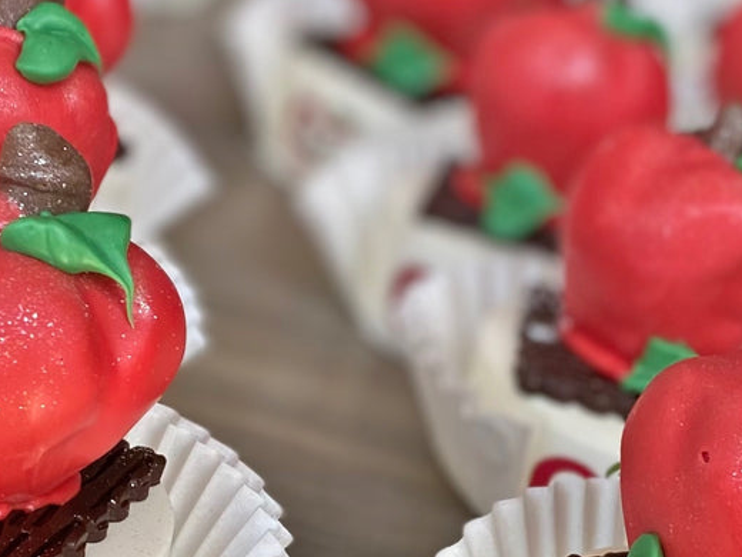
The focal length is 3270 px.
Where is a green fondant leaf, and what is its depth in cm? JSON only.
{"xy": [77, 246], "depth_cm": 31.5}
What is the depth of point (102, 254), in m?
0.32
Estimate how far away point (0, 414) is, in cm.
31.7
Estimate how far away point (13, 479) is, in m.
0.33
